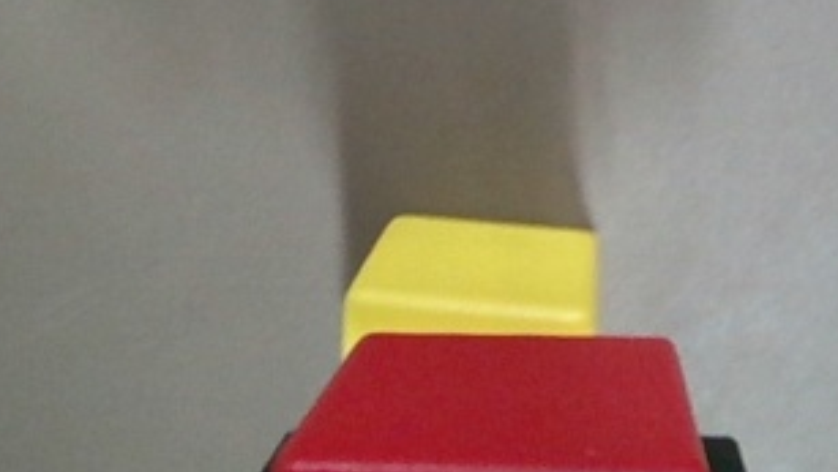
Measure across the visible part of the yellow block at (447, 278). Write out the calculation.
Actual span ≈ 5.4 cm
Edges: (351, 286), (596, 267)
Span in pixels = √((596 - 351)² + (286 - 267)²) = 246 px
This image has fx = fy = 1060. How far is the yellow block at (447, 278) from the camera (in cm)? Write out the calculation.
Depth = focal length · actual span / span in pixels = 1060 · 5.4 / 246 = 23.3 cm
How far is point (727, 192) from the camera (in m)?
0.253
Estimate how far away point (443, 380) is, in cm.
13.8
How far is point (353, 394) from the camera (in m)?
0.132
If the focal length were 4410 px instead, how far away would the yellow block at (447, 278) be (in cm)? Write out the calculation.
Depth = focal length · actual span / span in pixels = 4410 · 5.4 / 246 = 96.8 cm
